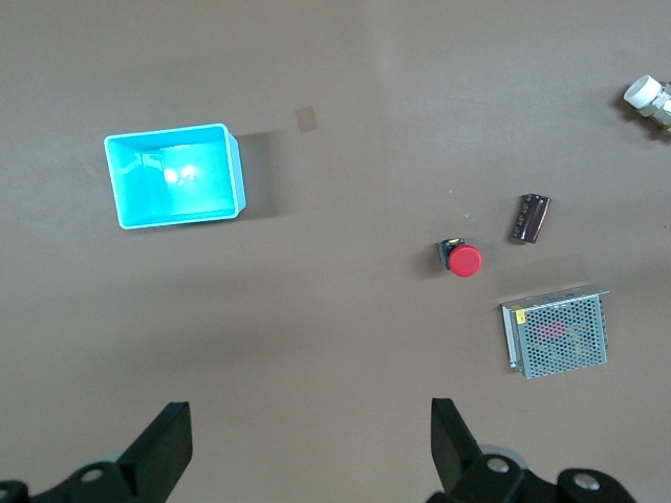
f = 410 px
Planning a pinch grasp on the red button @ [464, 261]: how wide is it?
approx. 1.5 inches
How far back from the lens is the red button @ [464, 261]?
approx. 18.8 inches
